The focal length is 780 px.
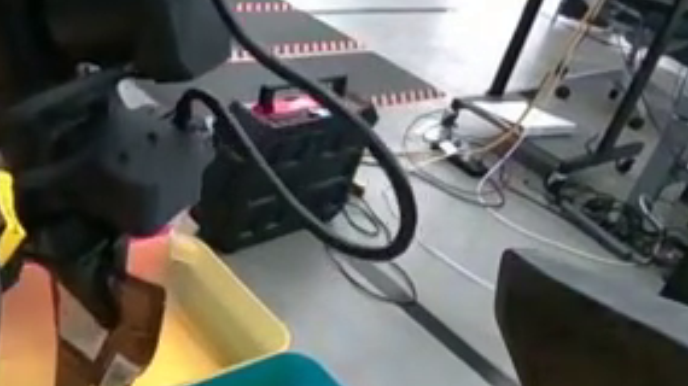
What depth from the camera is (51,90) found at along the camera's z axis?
0.345 metres

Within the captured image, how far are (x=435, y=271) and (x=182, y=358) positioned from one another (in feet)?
7.215

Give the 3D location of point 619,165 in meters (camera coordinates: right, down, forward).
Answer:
(1.232, -0.137, 3.922)

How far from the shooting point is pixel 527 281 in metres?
0.107

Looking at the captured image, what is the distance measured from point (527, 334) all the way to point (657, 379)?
0.023 meters

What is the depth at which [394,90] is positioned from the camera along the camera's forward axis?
4197mm

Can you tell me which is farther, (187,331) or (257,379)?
(187,331)

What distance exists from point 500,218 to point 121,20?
3.088 m

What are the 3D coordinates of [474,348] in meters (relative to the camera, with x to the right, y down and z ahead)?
(0.354, 0.441, 2.385)

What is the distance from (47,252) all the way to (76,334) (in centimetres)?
8.7

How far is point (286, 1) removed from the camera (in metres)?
4.905

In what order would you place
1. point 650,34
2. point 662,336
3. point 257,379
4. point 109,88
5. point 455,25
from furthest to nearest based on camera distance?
1. point 455,25
2. point 650,34
3. point 257,379
4. point 109,88
5. point 662,336

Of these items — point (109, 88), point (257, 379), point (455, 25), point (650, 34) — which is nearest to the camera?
point (109, 88)

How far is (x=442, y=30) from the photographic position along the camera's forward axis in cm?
522.8

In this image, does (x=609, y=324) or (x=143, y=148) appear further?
(x=143, y=148)

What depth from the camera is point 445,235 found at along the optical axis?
9.960 feet

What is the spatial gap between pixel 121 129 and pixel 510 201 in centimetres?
323.5

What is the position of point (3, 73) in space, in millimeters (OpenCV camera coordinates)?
(-157, -55, 339)

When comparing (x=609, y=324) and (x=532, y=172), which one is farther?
(x=532, y=172)

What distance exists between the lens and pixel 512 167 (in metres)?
3.785

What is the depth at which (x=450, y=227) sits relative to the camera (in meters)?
3.091

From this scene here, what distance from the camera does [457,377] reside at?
7.308 feet

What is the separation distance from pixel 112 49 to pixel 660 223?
11.372 ft
